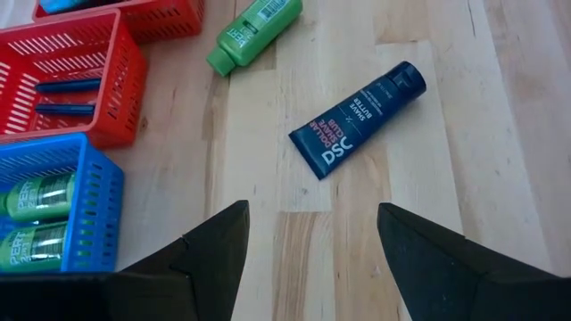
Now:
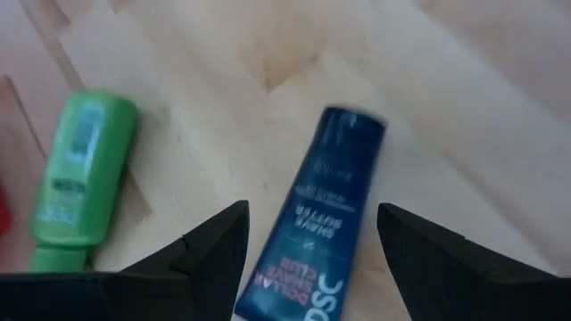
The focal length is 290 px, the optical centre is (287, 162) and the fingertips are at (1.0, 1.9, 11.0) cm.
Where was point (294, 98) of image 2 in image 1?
[389, 54]
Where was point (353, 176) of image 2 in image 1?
[392, 98]
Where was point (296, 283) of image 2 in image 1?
[329, 135]
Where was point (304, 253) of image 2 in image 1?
[343, 122]
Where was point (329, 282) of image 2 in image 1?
[346, 142]
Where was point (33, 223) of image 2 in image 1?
[222, 34]
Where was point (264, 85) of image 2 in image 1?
[377, 39]
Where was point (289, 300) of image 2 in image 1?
[320, 142]
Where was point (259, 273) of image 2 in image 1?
[315, 121]
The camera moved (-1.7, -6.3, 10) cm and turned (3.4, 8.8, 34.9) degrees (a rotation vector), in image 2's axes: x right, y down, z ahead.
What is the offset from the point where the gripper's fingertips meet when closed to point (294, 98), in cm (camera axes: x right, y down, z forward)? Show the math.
Same point in image 1: (389, 54)
Lens distortion: small
Without the rotation = (389, 54) rotated by (-3.4, -8.8, -34.9) degrees = (272, 50)
Disparity in y = 50 - 98 = -48 px
Pixels from centre = 50 - 162 = -112 px
Depth = (focal length × move down - pixels from centre × move ahead) / disparity = (290 × (-6.3) - (-112) × 10) / (-48) = (-1827 - (-1120)) / (-48) = -707 / (-48) = 14.7 cm
Right of the camera = (x - centre x) × depth / focal length = (294 - 287) × 14.7 / 290 = 0.4 cm
Down from the camera = (y - centre y) × depth / focal length = (98 - 162) × 14.7 / 290 = -3.2 cm
From the fingertips = (right, down, depth) - fingertips = (0.4, -3.2, 14.7) - (1.0, 1.9, 11.0) = (-0.6, -5.1, 3.7) cm
Would the fingertips close on that exact spot? no
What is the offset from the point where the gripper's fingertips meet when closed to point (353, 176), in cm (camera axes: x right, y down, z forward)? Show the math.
Same point in image 1: (392, 98)
Lens distortion: small
Without the rotation = (392, 98) rotated by (-3.4, -8.8, -34.9) degrees = (298, 83)
Disparity in y = 83 - 176 = -93 px
Pixels from centre = 83 - 162 = -79 px
Depth = (focal length × move down - pixels from centre × move ahead) / disparity = (290 × (-6.3) - (-79) × 10) / (-93) = (-1827 - (-790)) / (-93) = -1037 / (-93) = 11.2 cm
Right of the camera = (x - centre x) × depth / focal length = (353 - 287) × 11.2 / 290 = 2.5 cm
Down from the camera = (y - centre y) × depth / focal length = (176 - 162) × 11.2 / 290 = 0.5 cm
From the fingertips = (right, down, depth) - fingertips = (2.5, 0.5, 11.2) - (1.0, 1.9, 11.0) = (1.5, -1.4, 0.2) cm
Would the fingertips close on that exact spot? maybe
